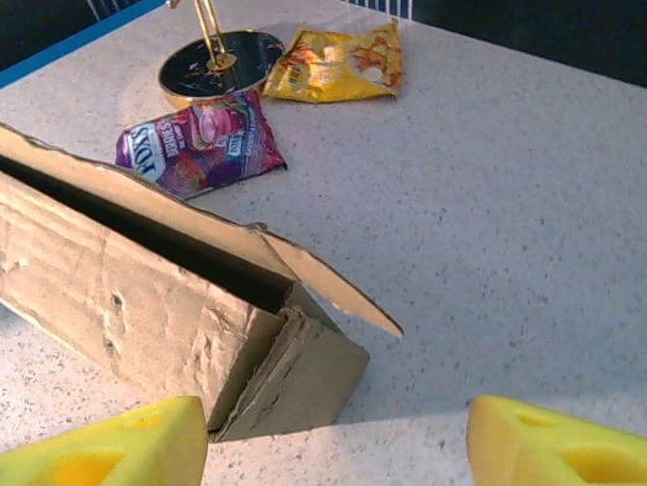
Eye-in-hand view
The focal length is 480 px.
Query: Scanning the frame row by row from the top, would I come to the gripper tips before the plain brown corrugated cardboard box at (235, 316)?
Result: No.
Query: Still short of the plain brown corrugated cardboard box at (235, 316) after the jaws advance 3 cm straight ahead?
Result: Yes
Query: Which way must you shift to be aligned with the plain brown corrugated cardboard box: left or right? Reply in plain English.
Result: For alignment with the plain brown corrugated cardboard box, the direction of travel is left.
